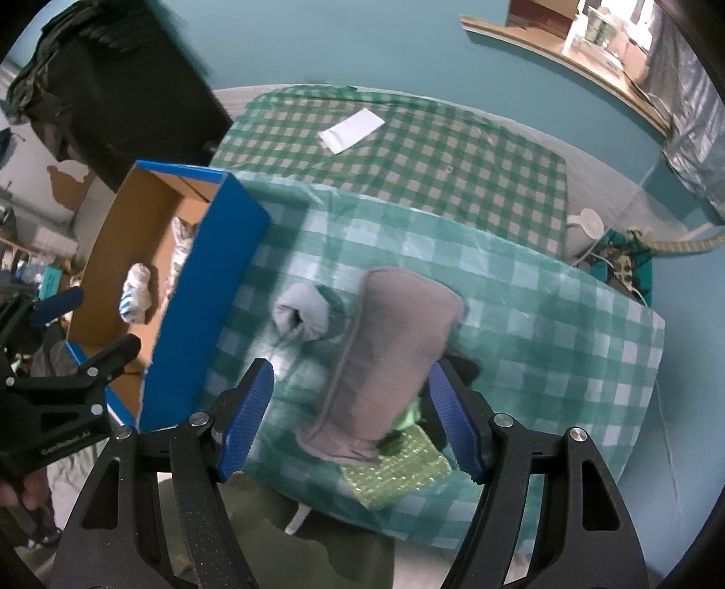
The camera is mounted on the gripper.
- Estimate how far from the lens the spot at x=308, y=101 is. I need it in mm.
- That's 808 millimeters.
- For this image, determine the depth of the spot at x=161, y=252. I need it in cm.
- The camera is 37.8 centimeters from the spot at x=161, y=252.
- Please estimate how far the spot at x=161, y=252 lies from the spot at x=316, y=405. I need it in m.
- 0.342 meters
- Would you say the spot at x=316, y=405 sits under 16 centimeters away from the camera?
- no
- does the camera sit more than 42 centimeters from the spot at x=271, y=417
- no
